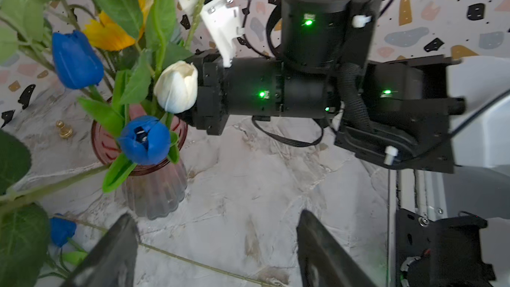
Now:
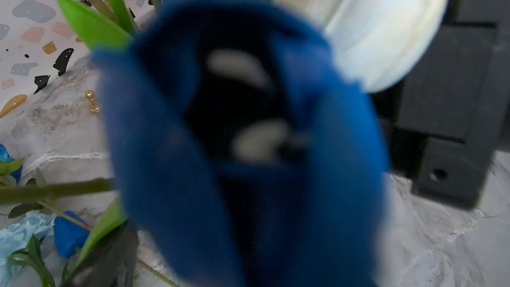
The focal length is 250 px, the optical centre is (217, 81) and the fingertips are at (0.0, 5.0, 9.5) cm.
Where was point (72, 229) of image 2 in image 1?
[63, 224]
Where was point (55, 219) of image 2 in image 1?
[51, 220]
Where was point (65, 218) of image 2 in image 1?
[57, 217]
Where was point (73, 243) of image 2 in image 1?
[66, 233]
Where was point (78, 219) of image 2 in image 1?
[65, 217]
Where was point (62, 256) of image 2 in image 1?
[57, 245]
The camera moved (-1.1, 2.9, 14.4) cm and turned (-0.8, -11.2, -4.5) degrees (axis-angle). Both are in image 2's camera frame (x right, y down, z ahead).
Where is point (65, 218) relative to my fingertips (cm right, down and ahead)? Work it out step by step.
Match in image 1: (57, 217)
Lens distortion: small
Corrected for the turn = (57, 217) rotated by (0.8, 11.2, 4.5) degrees = (111, 190)
Parallax in x = 111 - 65 = 46 px
Pixels from centre = 111 - 217 = -106 px
Depth = (focal length * move right - pixels from centre * move ahead) / parallax = (250 * (-1.1) - (-106) * 14.4) / 46 = (-275 - (-1526.4)) / 46 = 1251.4 / 46 = 27.2 cm
Right of the camera: about -16.6 cm
Down from the camera: about 13.9 cm
From the fingertips = (right, down, depth) - fingertips = (-16.6, 13.9, 27.2) - (0.0, 5.0, 9.5) = (-16.6, 8.9, 17.7) cm
If I closed now, would that point be between the fingertips? no
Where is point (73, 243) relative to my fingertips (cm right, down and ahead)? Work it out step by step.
Match in image 1: (66, 233)
Lens distortion: small
Corrected for the turn = (66, 233) rotated by (0.8, 11.2, 4.5) degrees = (117, 205)
Parallax in x = 117 - 73 = 44 px
Pixels from centre = 117 - 217 = -100 px
Depth = (focal length * move right - pixels from centre * move ahead) / parallax = (250 * (-1.1) - (-100) * 14.4) / 44 = (-275 - (-1440)) / 44 = 1165 / 44 = 26.5 cm
Right of the camera: about -15.3 cm
Down from the camera: about 16.1 cm
From the fingertips = (right, down, depth) - fingertips = (-15.3, 16.1, 26.5) - (0.0, 5.0, 9.5) = (-15.3, 11.1, 17.0) cm
If I closed now, would that point be between the fingertips? no
